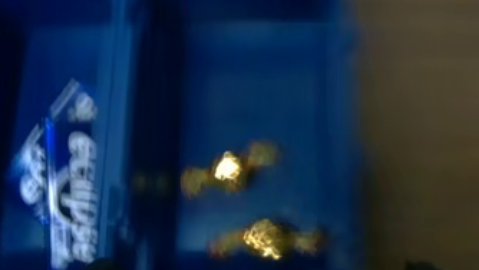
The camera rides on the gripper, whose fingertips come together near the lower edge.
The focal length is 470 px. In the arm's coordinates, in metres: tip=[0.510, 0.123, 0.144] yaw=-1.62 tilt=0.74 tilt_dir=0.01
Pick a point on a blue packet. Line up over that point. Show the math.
Blue packet: pixel (72, 155)
Spot straight below the gripper: (283, 246)
Gap right in the picture ≈ -0.105 m
Gap up in the picture ≈ 0.040 m
Picture right, in the arm's axes = (cos(yaw), sin(yaw)) = (cos(-1.62), sin(-1.62)) = (-0.049, -0.999)
Picture up, in the arm's axes = (-sin(yaw), cos(yaw)) = (0.999, -0.049)
Move = gap right · picture right + gap up · picture up = -0.105 · (-0.049, -0.999) + 0.040 · (0.999, -0.049) = (0.045, 0.103) m
Target = tip + move = (0.510, 0.123) + (0.045, 0.103) = (0.555, 0.226) m
Length of the move = √(0.045² + 0.103²) = 0.112 m
Lined up to begin with (within 0.02 m)? 0.112 ≥ 0.02, so no
